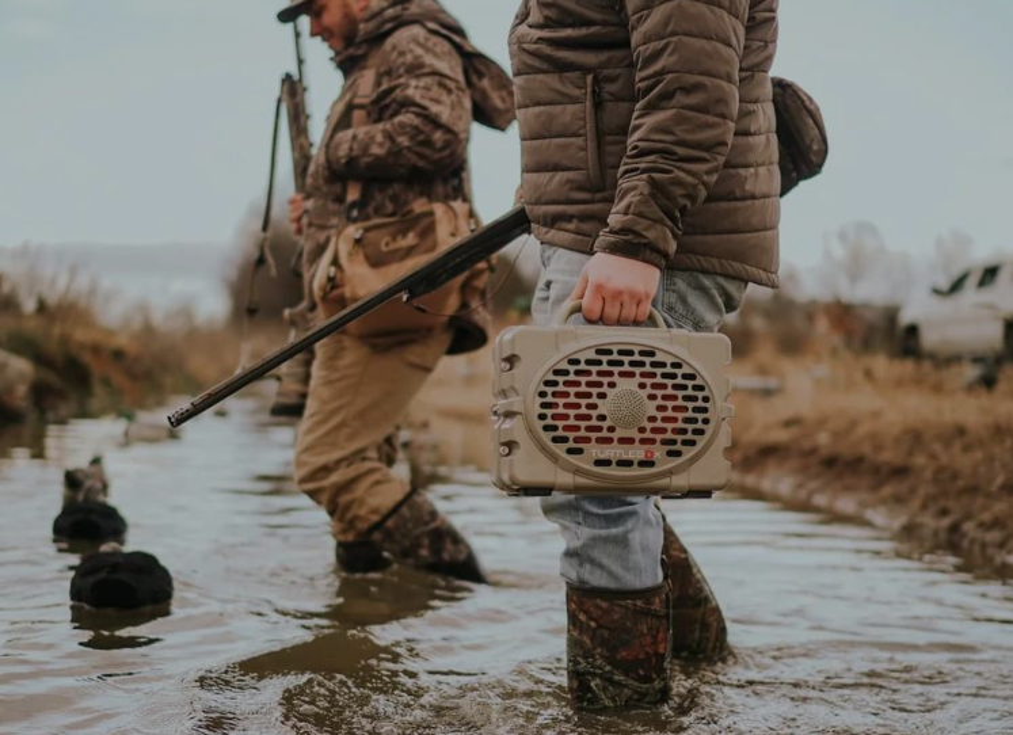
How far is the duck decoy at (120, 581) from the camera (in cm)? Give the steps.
Edges: (71, 579), (173, 585)
True span: about 34.1 cm
Span in the image = sqrt((173 - 71)^2 + (585 - 579)^2) = 102 px
Focal length: about 1380 px
Depth = focal length * true span / span in the image = 1380 * 34.1 / 102 = 461.4 cm
